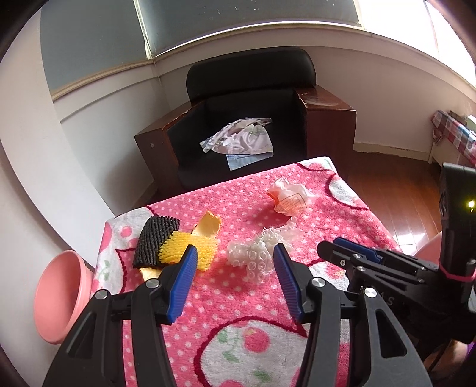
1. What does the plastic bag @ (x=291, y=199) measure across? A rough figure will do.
64mm
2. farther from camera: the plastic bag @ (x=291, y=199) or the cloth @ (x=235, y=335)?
The plastic bag
